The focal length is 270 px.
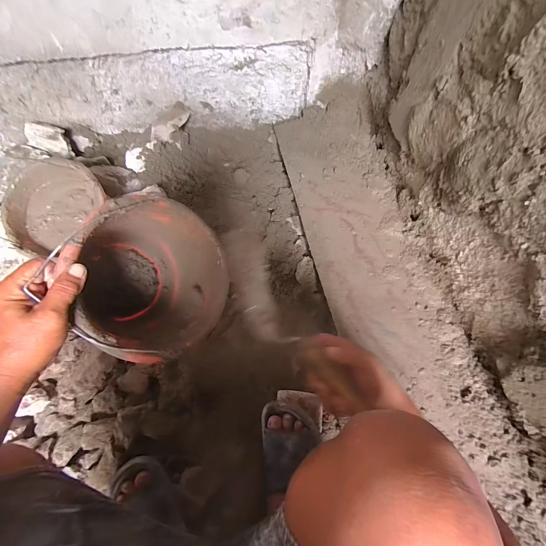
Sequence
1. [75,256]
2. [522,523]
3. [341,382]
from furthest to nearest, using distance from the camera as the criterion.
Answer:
[522,523], [341,382], [75,256]

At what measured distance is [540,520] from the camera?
1.669 feet

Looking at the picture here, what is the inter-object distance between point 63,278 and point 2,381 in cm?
11.2

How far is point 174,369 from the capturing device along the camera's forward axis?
656 mm

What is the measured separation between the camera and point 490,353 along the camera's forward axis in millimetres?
602

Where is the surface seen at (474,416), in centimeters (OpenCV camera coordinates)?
(42.8, 30.5, 57.1)

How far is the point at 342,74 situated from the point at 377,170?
0.31 meters

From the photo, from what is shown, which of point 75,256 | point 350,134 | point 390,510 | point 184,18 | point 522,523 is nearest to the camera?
point 390,510

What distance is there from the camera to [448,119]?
56.3cm

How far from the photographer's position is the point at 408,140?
0.68 m

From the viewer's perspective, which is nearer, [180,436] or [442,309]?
[180,436]

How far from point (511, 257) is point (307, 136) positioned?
65.0cm

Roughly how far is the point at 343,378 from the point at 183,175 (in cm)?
77.7

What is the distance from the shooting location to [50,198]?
65.3 cm

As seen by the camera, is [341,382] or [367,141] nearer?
[341,382]

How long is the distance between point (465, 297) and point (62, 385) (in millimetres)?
998

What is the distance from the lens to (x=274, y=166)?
871 millimetres

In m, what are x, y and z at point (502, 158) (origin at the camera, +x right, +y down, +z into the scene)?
(0.405, -0.203, 0.474)

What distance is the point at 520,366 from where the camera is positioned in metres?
0.51

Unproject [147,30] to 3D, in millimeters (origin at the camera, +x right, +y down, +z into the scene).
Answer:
(-296, -572, 632)

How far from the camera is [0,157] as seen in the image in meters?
0.76

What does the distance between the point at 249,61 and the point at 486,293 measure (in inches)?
33.21

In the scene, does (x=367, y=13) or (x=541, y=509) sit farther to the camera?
(x=367, y=13)
